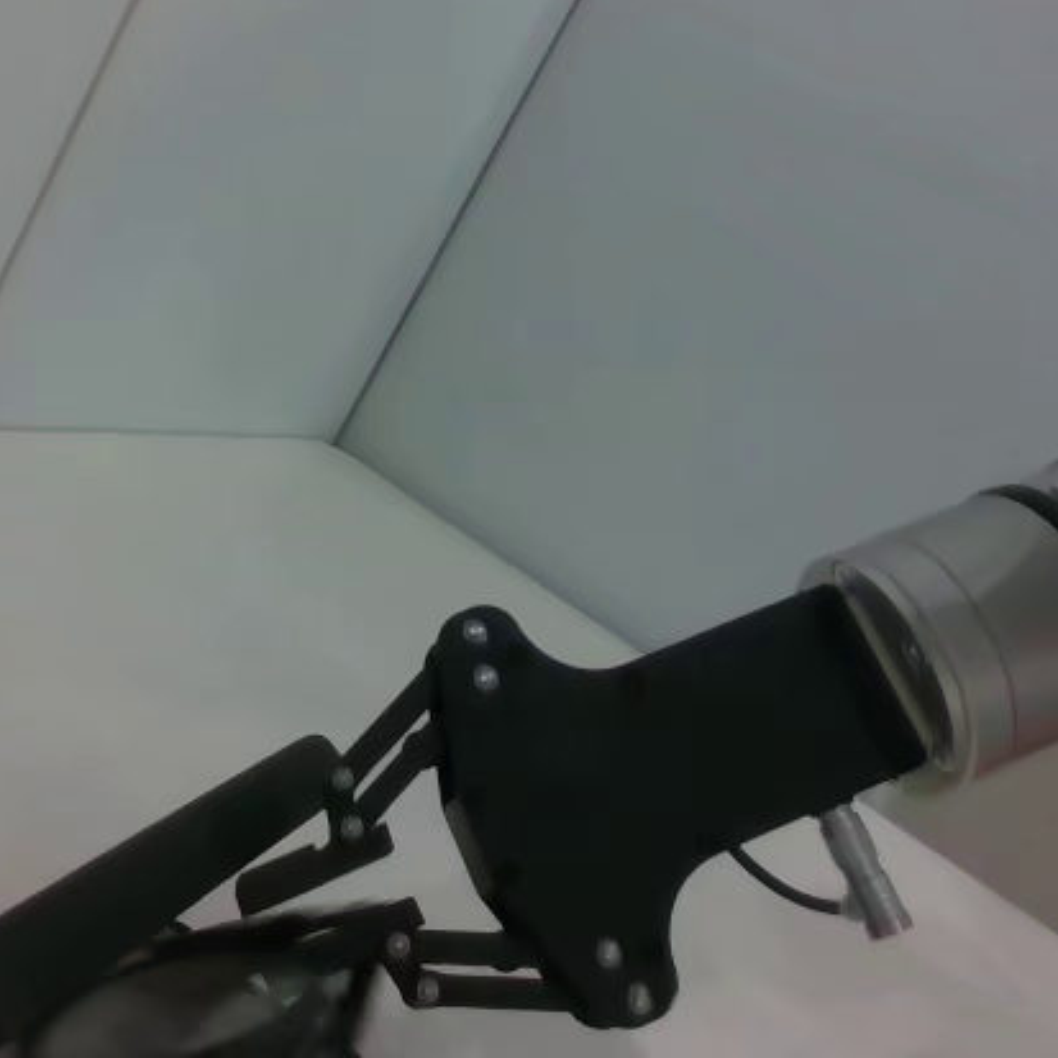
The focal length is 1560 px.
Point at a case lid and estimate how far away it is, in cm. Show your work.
Position in the image: (57, 928)
Opposite edges: (49, 888), (102, 972)
Size in pixels = √((102 - 49)² + (972 - 888)²) = 99 px
Physical size ≈ 1.6 cm
Distance = focal length × physical size / size in pixels = 1560 × 1.6 / 99 = 25.2 cm
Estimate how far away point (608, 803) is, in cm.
33.0
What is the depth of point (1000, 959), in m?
0.752
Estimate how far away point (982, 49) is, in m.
0.855
